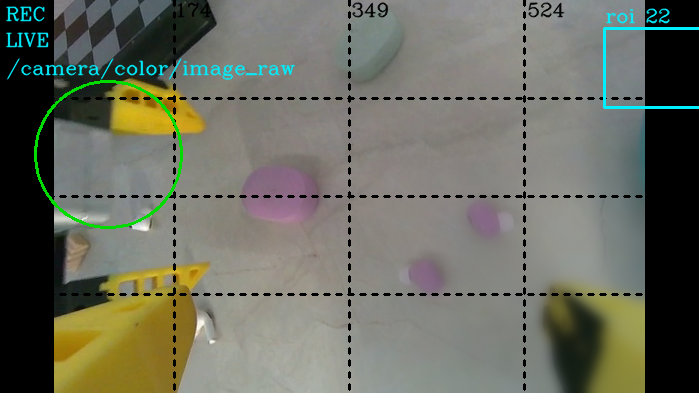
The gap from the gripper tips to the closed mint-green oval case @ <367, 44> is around 0.232 metres.
